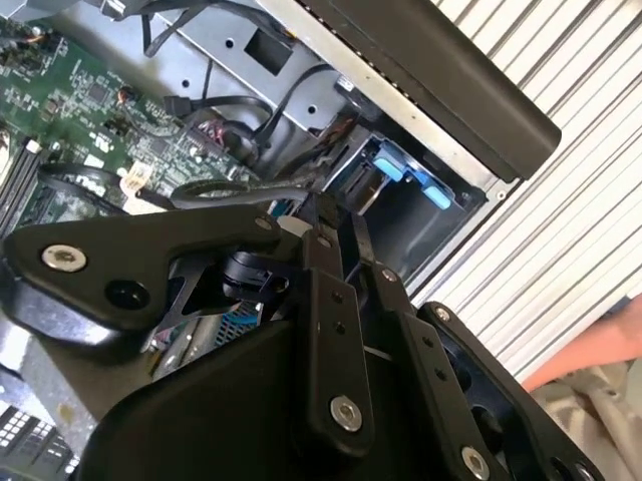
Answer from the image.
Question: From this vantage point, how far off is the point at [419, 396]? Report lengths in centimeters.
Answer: 7.7 cm

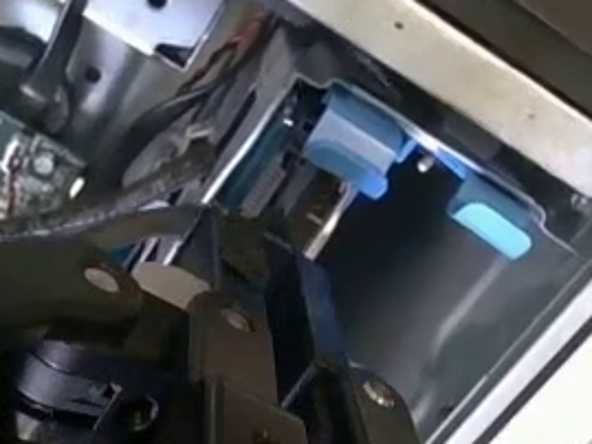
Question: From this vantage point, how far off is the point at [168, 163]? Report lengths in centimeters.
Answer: 19.5 cm

